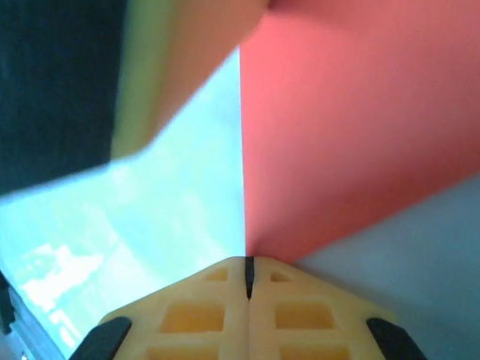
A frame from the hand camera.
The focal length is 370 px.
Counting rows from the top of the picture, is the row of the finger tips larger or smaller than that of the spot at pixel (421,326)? smaller
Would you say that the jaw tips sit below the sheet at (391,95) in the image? yes
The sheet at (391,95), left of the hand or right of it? right
